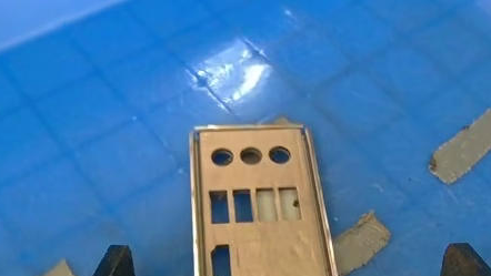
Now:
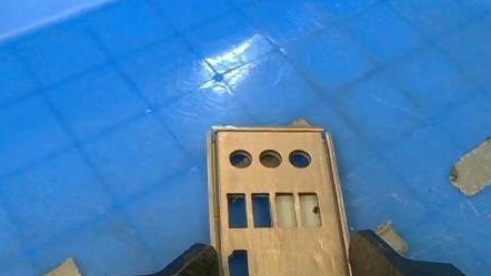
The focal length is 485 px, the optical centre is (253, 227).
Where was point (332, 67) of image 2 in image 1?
[311, 67]
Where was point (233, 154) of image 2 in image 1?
[215, 153]
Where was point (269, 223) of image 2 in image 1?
[250, 218]
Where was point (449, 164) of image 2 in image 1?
[427, 154]
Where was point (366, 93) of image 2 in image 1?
[344, 91]
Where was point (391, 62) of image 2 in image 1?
[368, 60]
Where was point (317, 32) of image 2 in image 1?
[295, 34]
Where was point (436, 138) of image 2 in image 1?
[413, 130]
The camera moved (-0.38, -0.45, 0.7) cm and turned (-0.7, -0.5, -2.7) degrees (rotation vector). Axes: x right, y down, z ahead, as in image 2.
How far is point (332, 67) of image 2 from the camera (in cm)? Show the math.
In image 1: (311, 67)
Lens distortion: small
Corrected for the turn = (311, 67) rotated by (0.7, 0.5, 2.7) degrees = (323, 63)
Parallax in x = 323 - 332 = -9 px, too small to triangulate
Depth ≈ 24.6 cm
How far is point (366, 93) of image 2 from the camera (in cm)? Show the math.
In image 1: (344, 91)
Lens distortion: small
Corrected for the turn = (344, 91) rotated by (0.7, 0.5, 2.7) degrees = (355, 89)
Parallax in x = 355 - 366 = -11 px
Pixels from centre = 355 - 253 = 102 px
Depth = (focal length · move right - pixels from centre · move ahead) / parallax = (485 · (-0.38) - 102 · 0.7) / (-11) = (-184.3 - 71.4) / (-11) = -255.7 / (-11) = 23.2 cm
